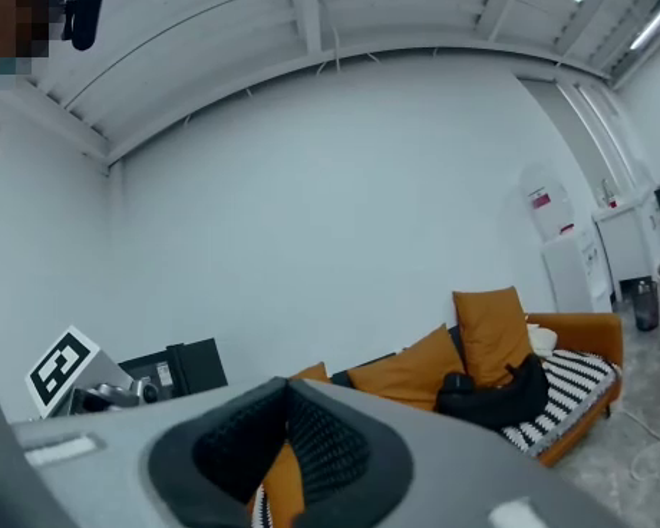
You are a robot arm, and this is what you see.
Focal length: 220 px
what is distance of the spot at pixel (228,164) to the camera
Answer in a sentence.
From the lens, the spot at pixel (228,164) is about 133.0cm away.
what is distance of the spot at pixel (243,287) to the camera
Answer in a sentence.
From the lens, the spot at pixel (243,287) is about 118.1cm away.
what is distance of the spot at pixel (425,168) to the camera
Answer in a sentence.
From the lens, the spot at pixel (425,168) is about 134.3cm away.
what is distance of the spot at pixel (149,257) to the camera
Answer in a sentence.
From the lens, the spot at pixel (149,257) is about 119.6cm away.
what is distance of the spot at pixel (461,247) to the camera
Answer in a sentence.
From the lens, the spot at pixel (461,247) is about 125.7cm away.
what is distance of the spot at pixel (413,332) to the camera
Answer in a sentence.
From the lens, the spot at pixel (413,332) is about 116.3cm away.
